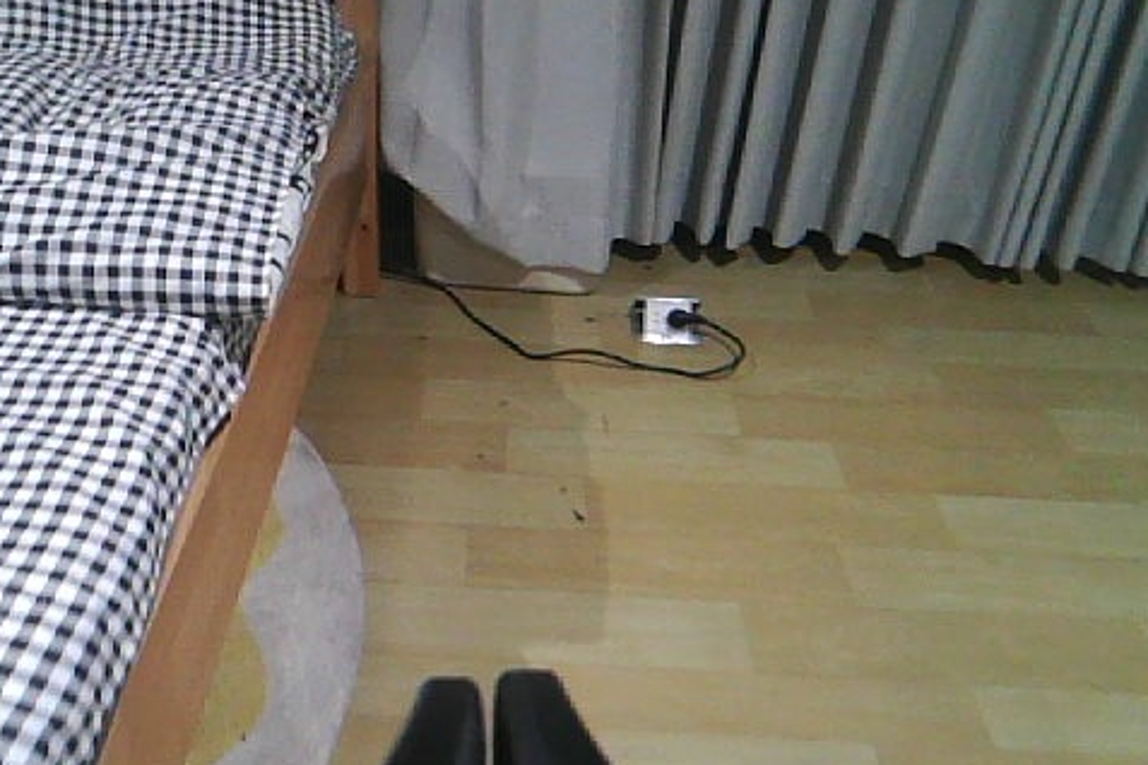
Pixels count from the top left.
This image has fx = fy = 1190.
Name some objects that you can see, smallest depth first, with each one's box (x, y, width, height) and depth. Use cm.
- black power cord: [383, 272, 363, 108], 211.7 cm
- white power strip: [631, 296, 72, 50], 213.3 cm

